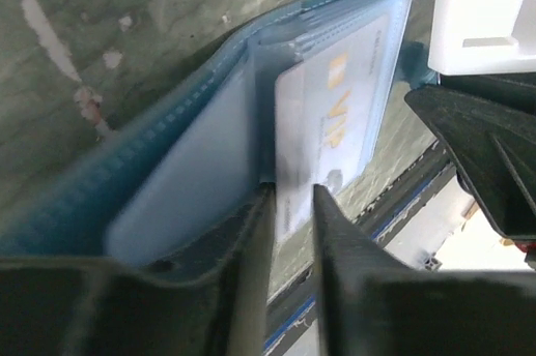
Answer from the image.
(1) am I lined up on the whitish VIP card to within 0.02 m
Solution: Nope
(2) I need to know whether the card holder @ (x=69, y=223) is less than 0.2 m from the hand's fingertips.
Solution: Yep
